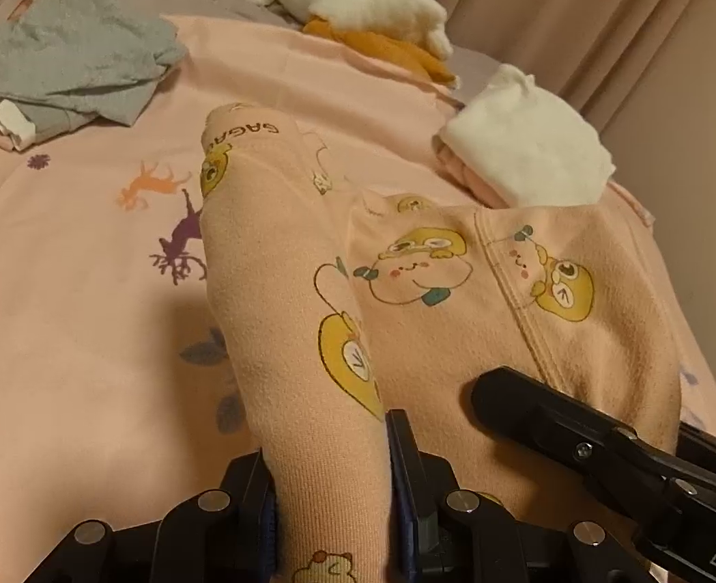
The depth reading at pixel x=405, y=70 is fifty-eight centimetres.
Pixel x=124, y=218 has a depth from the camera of thirty-one centimetres.
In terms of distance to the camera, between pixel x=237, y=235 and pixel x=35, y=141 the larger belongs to pixel x=35, y=141.
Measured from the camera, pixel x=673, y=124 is one hundred twelve centimetres away.
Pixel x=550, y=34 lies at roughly one hundred sixteen centimetres from the camera.
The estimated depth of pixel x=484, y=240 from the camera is sixteen centimetres.
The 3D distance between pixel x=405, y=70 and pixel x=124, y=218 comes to forty-seven centimetres.
